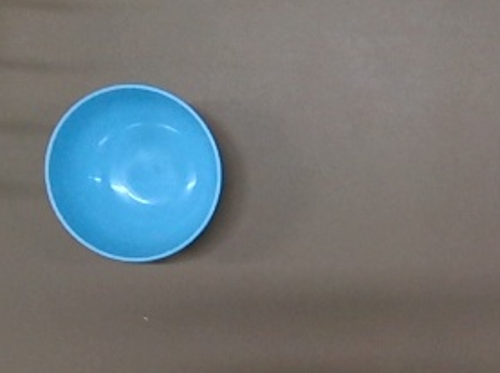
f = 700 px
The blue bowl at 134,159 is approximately 132 mm in width.
